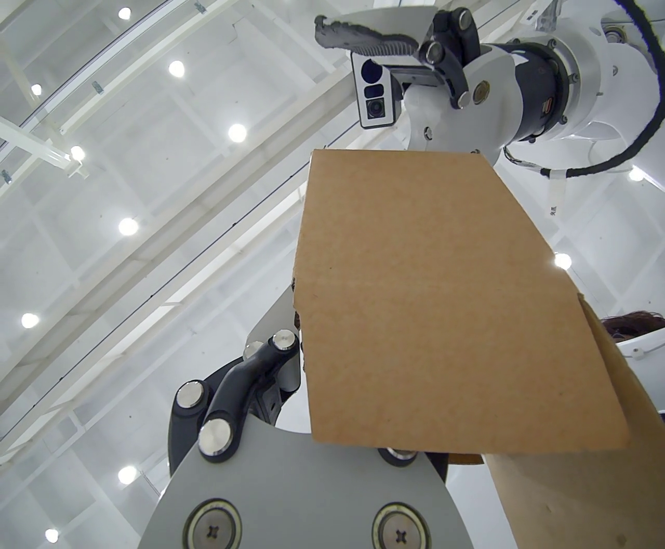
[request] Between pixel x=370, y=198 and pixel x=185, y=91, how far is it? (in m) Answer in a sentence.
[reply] A straight line from pixel x=185, y=91 to pixel x=370, y=198 would be 4.87 metres long.
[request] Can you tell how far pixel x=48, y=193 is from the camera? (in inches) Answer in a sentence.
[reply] The z-distance from the camera to pixel x=48, y=193 is 140 inches.
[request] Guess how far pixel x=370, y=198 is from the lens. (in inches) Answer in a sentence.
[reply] From the viewpoint of this photo, pixel x=370, y=198 is 3 inches away.
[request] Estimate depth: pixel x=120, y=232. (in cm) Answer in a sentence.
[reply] Pixel x=120, y=232 appears at a camera distance of 358 centimetres.
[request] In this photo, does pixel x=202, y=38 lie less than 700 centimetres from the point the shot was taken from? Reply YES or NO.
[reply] YES
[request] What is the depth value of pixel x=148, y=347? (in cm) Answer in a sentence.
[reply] Pixel x=148, y=347 has a depth from the camera of 385 centimetres.
